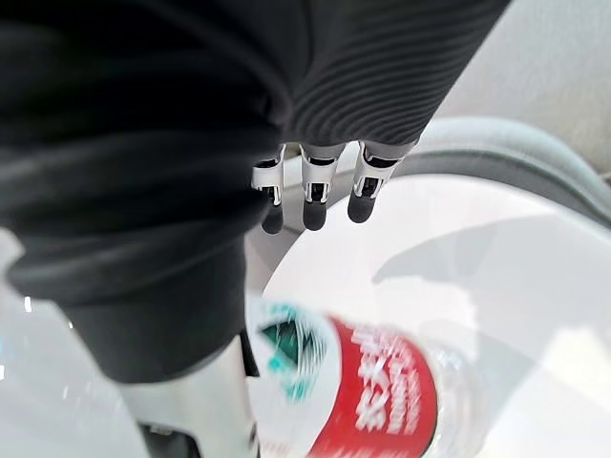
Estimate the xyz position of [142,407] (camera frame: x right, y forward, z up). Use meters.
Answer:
(-0.033, 0.062, -0.036)

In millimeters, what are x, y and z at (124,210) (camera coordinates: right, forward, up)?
(-27, 45, 5)

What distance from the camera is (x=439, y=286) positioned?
0.823 ft

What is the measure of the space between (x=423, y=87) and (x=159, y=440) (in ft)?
0.334

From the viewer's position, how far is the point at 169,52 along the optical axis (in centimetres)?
3.9

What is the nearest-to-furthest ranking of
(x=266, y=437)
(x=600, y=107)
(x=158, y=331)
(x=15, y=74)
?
1. (x=15, y=74)
2. (x=158, y=331)
3. (x=266, y=437)
4. (x=600, y=107)

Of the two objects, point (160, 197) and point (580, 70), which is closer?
point (160, 197)

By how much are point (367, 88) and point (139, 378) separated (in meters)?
0.079

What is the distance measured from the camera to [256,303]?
4.79 inches

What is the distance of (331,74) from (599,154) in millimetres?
375

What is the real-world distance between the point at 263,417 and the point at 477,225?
0.223m

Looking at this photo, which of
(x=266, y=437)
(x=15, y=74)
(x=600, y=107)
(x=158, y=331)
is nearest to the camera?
(x=15, y=74)

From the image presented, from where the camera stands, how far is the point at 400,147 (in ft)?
0.330

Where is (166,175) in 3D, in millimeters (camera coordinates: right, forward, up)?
(-21, 46, 10)

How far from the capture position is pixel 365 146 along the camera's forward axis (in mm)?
111

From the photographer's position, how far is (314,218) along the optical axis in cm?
16.7

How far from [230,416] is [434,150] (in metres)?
0.283

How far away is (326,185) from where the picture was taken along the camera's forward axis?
14.9cm

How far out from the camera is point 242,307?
0.068 meters

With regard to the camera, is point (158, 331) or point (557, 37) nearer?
point (158, 331)

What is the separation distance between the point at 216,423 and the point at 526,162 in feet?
1.026

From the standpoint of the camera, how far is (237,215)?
0.056m

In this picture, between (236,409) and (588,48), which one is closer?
(236,409)
